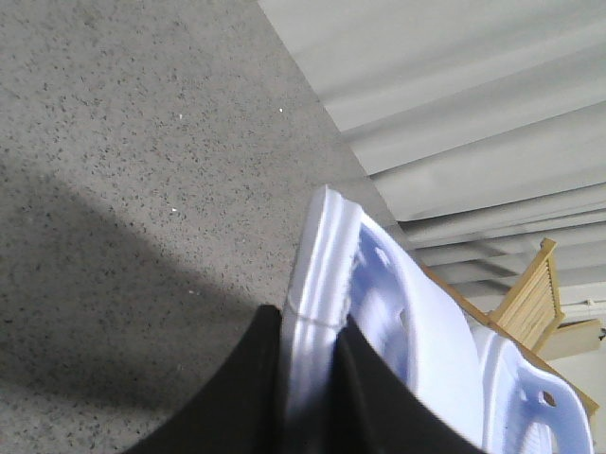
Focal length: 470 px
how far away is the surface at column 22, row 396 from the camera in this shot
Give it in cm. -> roughly 22.2 centimeters
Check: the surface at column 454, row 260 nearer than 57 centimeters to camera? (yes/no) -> no
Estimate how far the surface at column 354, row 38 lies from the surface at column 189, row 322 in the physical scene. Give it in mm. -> roughly 437 millimeters
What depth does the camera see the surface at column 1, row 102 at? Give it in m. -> roughly 0.241 meters
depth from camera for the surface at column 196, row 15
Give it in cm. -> roughly 42.4 centimeters
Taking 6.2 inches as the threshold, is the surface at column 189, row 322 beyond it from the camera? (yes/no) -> yes
